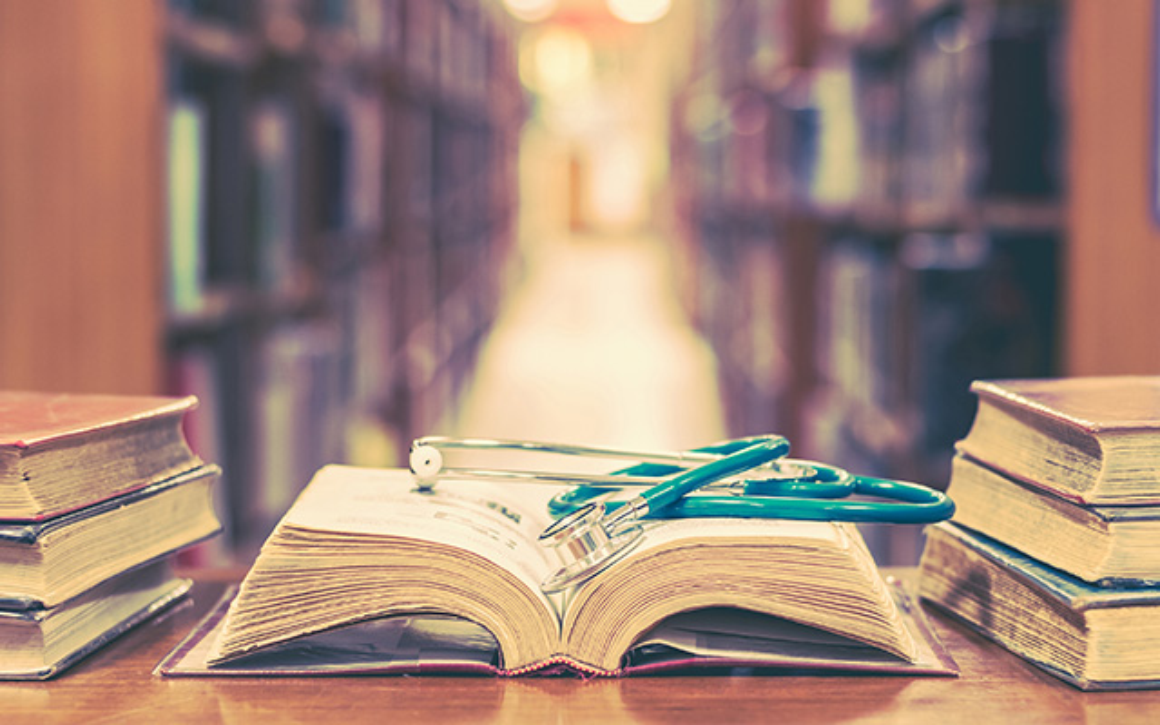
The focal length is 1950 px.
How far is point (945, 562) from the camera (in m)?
1.024
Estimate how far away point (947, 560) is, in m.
1.021
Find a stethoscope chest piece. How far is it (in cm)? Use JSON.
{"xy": [586, 544], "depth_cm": 90.4}
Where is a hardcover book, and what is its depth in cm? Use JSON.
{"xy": [504, 613], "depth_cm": 90.3}
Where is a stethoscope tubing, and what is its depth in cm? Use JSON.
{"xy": [711, 473], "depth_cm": 92.4}
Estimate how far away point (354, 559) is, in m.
0.903
